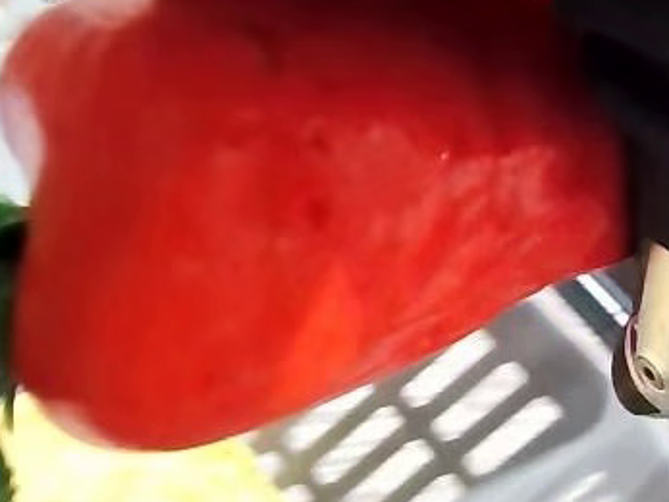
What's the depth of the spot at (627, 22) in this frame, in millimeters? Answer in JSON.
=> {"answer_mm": 55}
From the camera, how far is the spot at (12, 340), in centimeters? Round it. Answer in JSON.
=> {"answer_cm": 7}
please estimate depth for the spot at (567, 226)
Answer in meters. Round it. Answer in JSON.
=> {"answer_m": 0.08}
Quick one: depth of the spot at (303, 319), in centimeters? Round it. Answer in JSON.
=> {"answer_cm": 7}
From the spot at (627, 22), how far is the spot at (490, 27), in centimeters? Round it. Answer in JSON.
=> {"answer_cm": 2}
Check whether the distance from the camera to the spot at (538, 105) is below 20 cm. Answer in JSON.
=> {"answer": true}
